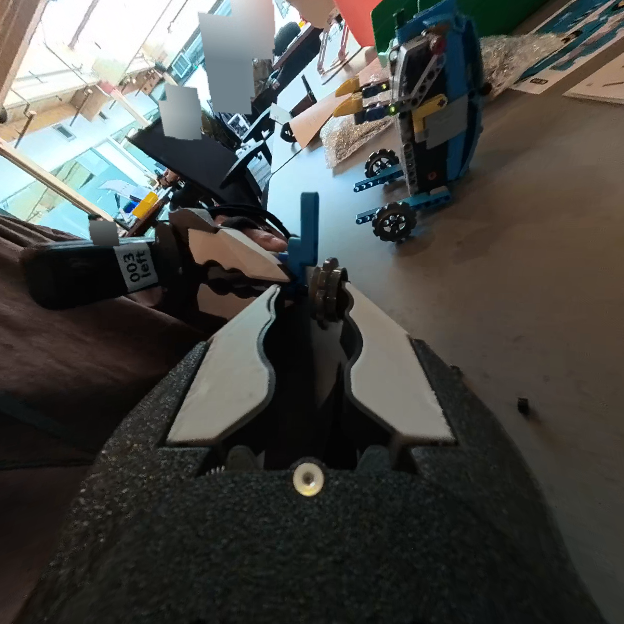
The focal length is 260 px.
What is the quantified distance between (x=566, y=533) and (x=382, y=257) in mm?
213

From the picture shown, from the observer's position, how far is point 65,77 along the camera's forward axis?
4.522 meters

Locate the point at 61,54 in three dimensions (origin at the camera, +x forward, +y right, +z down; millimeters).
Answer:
(4281, -4094, -4217)

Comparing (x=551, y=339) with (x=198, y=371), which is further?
(x=551, y=339)

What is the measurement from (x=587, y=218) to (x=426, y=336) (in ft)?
0.399

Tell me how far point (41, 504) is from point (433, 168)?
1.342 feet

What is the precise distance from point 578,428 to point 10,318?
0.427 metres

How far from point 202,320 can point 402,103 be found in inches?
8.79

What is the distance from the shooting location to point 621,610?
3.57 inches

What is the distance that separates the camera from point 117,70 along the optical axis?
4.832 metres

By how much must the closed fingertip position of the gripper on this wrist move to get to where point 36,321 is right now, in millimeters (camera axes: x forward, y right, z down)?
(108, -273, 25)

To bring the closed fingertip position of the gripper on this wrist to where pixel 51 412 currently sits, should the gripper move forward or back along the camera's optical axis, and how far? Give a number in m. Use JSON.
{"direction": "forward", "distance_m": 0.072}

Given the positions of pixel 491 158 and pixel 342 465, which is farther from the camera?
pixel 491 158

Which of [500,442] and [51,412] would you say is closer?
[500,442]

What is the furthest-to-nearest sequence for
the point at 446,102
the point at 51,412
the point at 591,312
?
the point at 51,412, the point at 446,102, the point at 591,312

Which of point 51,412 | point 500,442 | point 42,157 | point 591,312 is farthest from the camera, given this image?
point 42,157

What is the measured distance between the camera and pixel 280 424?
0.651 feet

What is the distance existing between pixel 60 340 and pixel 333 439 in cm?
28.5

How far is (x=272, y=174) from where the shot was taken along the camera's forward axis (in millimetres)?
666

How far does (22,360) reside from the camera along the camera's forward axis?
0.231 m

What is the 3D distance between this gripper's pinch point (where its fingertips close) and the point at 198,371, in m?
0.086

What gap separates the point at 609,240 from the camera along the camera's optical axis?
0.152 meters

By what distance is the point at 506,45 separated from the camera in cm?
25.8

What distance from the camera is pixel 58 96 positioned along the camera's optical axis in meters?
4.794

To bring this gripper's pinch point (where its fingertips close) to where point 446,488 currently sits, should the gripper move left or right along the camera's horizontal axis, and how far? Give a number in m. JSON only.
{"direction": "right", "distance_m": 0.028}

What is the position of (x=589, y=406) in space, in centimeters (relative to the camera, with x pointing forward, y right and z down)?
(12.1, 12.8, 4.4)

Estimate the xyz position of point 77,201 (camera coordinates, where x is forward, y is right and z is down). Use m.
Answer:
(4.260, -3.821, -1.795)
